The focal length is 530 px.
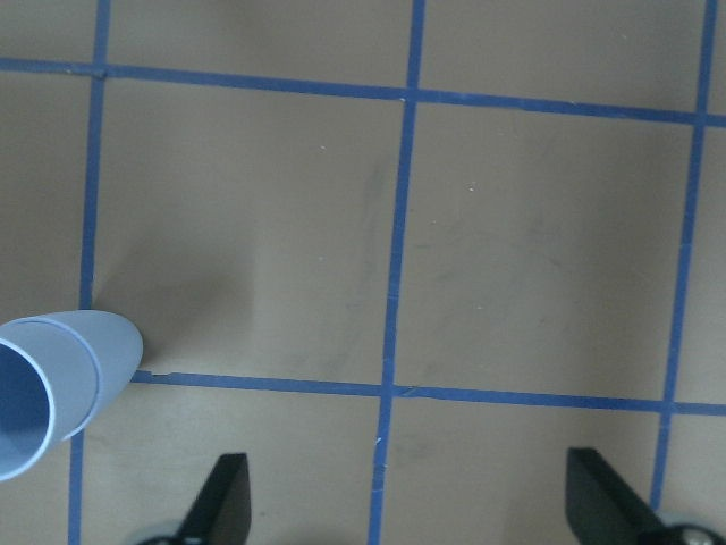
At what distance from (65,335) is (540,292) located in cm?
34.8

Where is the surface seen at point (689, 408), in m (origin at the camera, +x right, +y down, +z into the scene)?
(0.275, 0.115, 0.447)

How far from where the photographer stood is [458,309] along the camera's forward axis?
433mm

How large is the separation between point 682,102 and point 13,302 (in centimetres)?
56.3

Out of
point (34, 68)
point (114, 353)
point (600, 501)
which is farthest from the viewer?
point (34, 68)

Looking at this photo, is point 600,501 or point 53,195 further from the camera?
point 53,195

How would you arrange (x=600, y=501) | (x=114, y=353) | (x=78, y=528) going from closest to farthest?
(x=600, y=501)
(x=114, y=353)
(x=78, y=528)

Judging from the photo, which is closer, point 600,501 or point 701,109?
point 600,501

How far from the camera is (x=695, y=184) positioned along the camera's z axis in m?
0.433

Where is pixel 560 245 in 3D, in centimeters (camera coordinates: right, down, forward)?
(16.0, -2.2, 43.2)

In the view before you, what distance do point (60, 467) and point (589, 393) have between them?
44.2cm

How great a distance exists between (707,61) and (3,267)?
1.933ft

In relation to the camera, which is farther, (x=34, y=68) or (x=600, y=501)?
(x=34, y=68)

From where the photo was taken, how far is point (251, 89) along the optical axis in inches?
16.30

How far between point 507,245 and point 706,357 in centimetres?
19.6

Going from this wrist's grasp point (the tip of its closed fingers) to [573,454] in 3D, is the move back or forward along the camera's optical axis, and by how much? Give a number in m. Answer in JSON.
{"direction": "back", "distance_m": 0.021}

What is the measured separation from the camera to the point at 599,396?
0.443 metres

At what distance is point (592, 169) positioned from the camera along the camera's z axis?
42.8cm

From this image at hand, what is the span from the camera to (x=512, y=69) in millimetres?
420

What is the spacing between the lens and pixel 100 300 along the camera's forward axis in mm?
423

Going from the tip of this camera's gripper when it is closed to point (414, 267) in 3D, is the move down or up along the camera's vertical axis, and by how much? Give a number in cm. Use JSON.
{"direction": "up", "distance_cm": 6.2}

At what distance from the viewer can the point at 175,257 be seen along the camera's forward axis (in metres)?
0.422

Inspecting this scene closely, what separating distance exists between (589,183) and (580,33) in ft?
0.390

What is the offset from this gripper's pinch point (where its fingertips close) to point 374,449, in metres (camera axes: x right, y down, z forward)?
(-0.004, 0.089, 0.279)

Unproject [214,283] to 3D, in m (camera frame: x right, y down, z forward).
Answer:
(-0.121, 0.009, 0.424)

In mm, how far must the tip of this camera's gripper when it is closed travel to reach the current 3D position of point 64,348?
247

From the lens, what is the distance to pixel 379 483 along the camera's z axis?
44.2 centimetres
